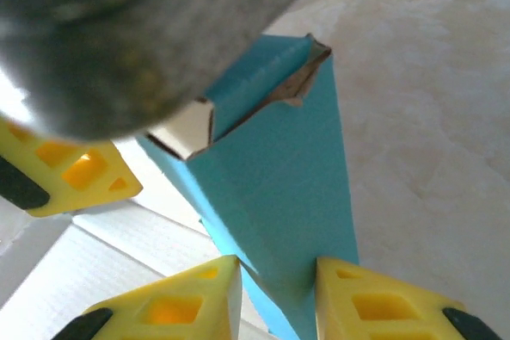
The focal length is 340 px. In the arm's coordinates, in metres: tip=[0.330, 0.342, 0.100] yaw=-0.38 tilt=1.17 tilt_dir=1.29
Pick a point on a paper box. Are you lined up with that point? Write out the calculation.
Paper box: at (261, 171)
Going straight down, the gripper lands at: (277, 273)
Gap right in the picture ~ 0.007 m (measured in the arm's xy plane; from this camera angle, the point appears left of the landing spot)
Gap up in the picture ~ 0.005 m
Picture right, in the arm's axes = (cos(yaw), sin(yaw)) = (cos(-0.38), sin(-0.38)) = (0.929, -0.371)
Picture up, in the arm's axes = (-sin(yaw), cos(yaw)) = (0.371, 0.929)
Move = gap right * picture right + gap up * picture up = 0.007 * (0.929, -0.371) + 0.005 * (0.371, 0.929) = (0.008, 0.002) m
Target = tip + move = (0.330, 0.342) + (0.008, 0.002) = (0.338, 0.344) m
Distance to move = sqrt(0.008**2 + 0.002**2) = 0.008 m
Lined up (within 0.02 m)? 0.008 < 0.02, so yes
